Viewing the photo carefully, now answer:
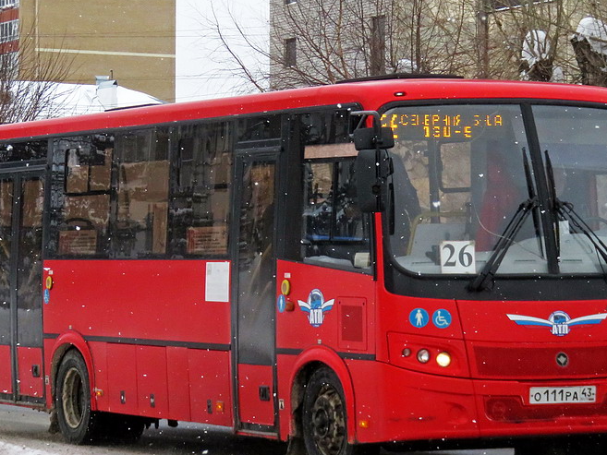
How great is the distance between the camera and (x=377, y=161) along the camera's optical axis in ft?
35.7

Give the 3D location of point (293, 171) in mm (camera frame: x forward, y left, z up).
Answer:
(12054, 73, 404)

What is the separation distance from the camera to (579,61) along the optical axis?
74.2 feet

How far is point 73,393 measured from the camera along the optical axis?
15307 mm

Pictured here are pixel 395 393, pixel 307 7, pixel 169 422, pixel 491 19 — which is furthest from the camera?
pixel 307 7

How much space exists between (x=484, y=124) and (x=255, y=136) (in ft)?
6.74

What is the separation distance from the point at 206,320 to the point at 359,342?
7.72ft

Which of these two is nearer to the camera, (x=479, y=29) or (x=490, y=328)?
(x=490, y=328)

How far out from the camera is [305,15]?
95.7ft

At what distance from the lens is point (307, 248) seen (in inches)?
464

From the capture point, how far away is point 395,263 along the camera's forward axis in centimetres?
1083

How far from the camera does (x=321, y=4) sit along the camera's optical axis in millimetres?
28045

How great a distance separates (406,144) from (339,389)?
1.71 m

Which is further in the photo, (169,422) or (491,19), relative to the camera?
(491,19)

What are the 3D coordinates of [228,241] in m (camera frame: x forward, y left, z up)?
(12.81, 0.57, -0.11)

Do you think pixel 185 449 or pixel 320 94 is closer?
pixel 320 94

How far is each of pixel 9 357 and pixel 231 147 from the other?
15.3ft

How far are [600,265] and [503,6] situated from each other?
14592 millimetres

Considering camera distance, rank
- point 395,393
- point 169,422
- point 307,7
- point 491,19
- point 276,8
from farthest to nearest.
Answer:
point 276,8 → point 307,7 → point 491,19 → point 169,422 → point 395,393

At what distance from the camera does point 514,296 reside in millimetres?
10827

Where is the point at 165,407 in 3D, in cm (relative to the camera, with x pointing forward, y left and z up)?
(1370, 111, -146)

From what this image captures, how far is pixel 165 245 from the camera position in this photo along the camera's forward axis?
13696 mm

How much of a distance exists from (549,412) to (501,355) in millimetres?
486
